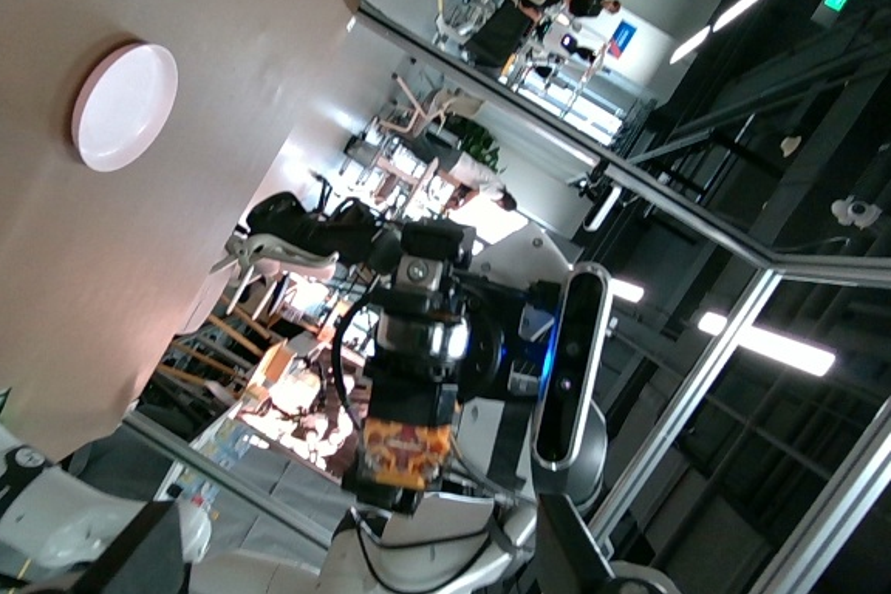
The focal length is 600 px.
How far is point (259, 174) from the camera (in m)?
1.286
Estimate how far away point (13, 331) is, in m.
0.772
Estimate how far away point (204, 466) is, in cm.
133.9
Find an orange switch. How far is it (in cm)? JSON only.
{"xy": [407, 450], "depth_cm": 29.6}
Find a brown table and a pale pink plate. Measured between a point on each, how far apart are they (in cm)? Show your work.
Brown table: at (11, 246), depth ≈ 68.7 cm
Pale pink plate: at (124, 107), depth ≈ 72.9 cm
Offset in the image plane ≈ 20.6 cm
Depth offset = 72.9 - 68.7 = 4.2 cm
Distance = √(offset in the image plane² + depth offset²) = √(20.6² + 4.2²) = 21.0 cm
